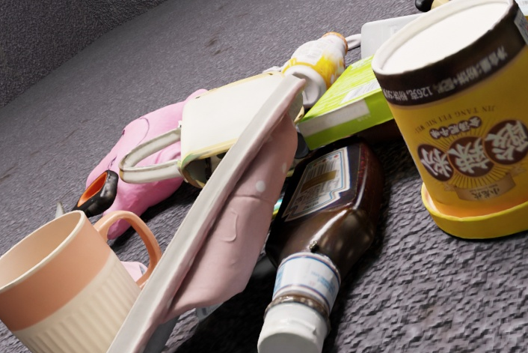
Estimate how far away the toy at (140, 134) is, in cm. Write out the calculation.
Opposite edges: (87, 185), (206, 89)
Actual span ≈ 17.2 cm
Apparent span = sqrt((206 - 87)^2 + (185 - 89)^2) = 153 px
Focal length ≈ 690 px
Distance = focal length * actual span / apparent span = 690 * 17.2 / 153 = 77.6 cm
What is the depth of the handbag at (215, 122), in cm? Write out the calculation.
Opposite edges: (143, 183), (276, 71)
Actual span ≈ 17.0 cm
Apparent span = sqrt((276 - 143)^2 + (183 - 71)^2) = 174 px
Distance = focal length * actual span / apparent span = 690 * 17.0 / 174 = 67.4 cm
